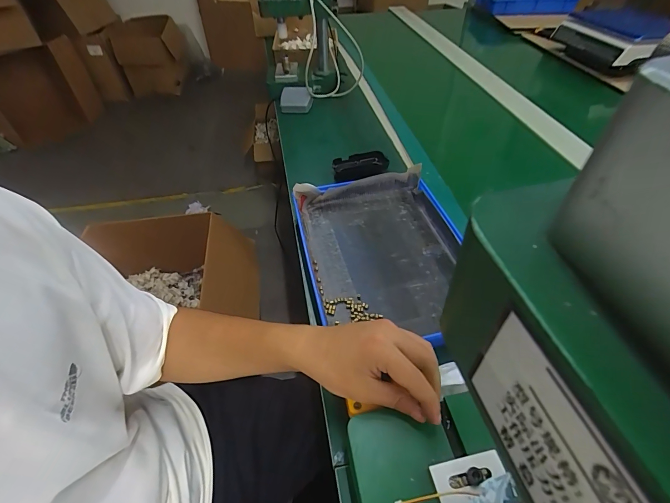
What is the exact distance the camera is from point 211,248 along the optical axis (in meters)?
1.260

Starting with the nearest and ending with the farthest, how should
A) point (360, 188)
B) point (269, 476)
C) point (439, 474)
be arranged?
point (439, 474) < point (269, 476) < point (360, 188)

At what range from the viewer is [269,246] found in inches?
62.14

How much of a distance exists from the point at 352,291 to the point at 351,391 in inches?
7.43

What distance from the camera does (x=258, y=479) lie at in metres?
0.504

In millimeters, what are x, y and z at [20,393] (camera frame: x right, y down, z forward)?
(-200, 90, 216)

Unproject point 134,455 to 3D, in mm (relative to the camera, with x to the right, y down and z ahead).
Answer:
(-221, 226, 375)

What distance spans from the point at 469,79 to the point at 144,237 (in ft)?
4.375

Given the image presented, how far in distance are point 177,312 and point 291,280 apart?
3.686ft

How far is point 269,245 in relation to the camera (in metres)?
1.578

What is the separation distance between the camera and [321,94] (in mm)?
936

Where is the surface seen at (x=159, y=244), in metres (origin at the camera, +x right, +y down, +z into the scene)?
(-0.670, -0.027, 1.297)

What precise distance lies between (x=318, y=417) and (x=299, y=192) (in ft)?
1.245

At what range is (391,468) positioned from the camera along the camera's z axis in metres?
0.286

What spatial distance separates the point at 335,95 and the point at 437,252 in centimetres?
60.8

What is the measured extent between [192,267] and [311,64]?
0.859m

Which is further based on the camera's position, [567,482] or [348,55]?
[348,55]

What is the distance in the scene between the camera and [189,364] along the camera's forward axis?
15.66 inches

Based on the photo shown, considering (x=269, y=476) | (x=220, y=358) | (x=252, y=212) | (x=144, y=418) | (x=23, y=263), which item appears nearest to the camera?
(x=23, y=263)

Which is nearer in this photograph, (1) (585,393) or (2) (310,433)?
(1) (585,393)

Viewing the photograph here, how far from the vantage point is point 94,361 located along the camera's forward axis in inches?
11.97

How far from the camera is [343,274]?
507 mm

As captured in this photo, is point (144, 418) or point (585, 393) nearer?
point (585, 393)
